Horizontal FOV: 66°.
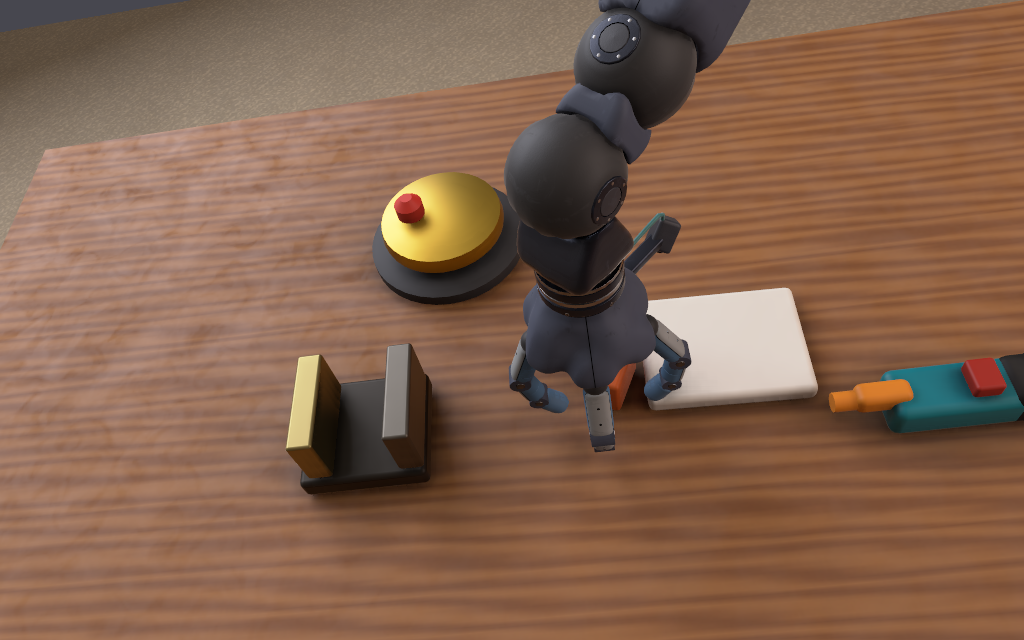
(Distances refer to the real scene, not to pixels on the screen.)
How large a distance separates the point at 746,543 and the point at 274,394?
0.441 m

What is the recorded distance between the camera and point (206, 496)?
69.0 cm

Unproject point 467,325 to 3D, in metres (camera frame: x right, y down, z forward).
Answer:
(-0.043, 0.005, 0.757)

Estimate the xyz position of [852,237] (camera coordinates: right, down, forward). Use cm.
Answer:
(32.6, -7.9, 75.1)

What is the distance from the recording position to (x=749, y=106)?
87.8 centimetres

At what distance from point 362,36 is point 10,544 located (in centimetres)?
196.3

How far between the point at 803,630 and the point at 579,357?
253 mm

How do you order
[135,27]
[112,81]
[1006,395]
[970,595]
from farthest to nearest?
1. [135,27]
2. [112,81]
3. [1006,395]
4. [970,595]

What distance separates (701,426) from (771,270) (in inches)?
7.16

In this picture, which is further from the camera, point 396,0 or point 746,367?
point 396,0

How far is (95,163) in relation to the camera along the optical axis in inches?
39.11

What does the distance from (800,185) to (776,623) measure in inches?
17.31

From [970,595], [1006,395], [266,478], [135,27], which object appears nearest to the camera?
[970,595]

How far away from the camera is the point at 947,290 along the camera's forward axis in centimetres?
70.1

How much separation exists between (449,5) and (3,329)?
1846 mm

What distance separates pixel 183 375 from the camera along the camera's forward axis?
77.3cm

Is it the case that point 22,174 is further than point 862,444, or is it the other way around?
point 22,174

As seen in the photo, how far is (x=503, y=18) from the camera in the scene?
2.297 metres

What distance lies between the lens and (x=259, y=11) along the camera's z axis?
251.9 centimetres

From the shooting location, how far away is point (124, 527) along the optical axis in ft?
2.244

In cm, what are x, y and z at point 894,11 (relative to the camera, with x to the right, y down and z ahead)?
(100.4, -80.9, 205.5)

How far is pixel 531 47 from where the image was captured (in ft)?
7.203
